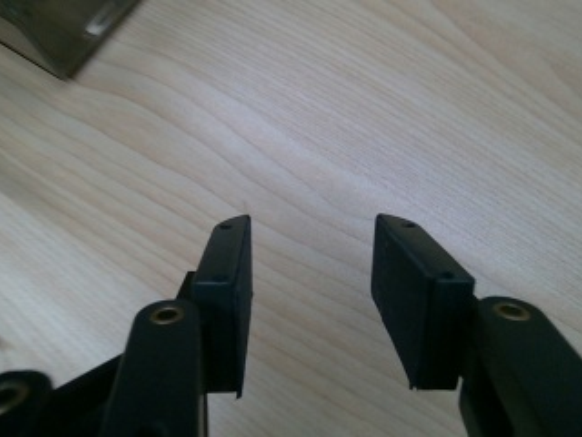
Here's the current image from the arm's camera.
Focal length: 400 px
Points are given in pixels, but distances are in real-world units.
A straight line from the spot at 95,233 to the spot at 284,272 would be 0.078 metres long.
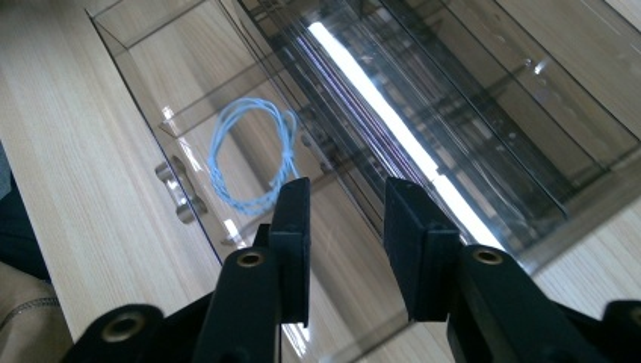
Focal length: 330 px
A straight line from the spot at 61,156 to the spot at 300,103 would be 0.200 metres long.
